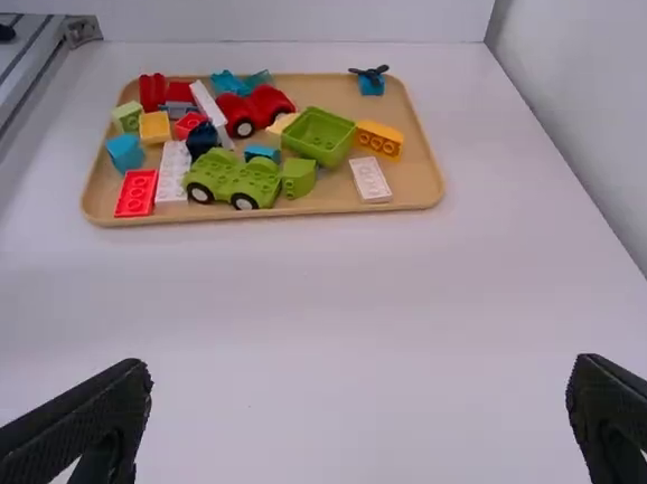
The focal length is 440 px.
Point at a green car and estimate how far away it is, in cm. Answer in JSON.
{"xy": [233, 181], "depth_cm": 45.1}
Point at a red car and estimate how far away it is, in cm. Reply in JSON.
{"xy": [254, 111], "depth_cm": 53.0}
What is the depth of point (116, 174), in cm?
47.4
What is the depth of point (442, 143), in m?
0.563
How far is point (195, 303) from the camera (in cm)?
38.2
